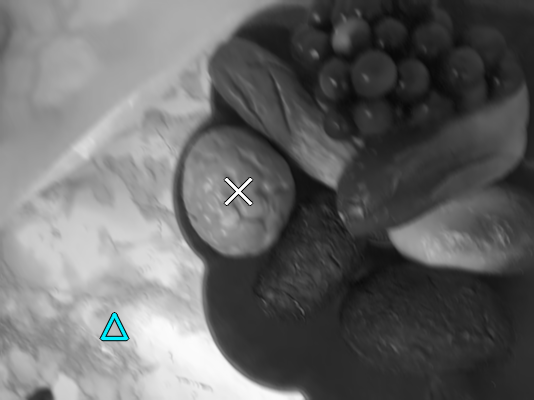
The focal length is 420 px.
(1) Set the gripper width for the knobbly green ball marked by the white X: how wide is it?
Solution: Around 2.4 inches.
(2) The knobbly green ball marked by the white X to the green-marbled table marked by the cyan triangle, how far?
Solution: Around 7.2 inches.
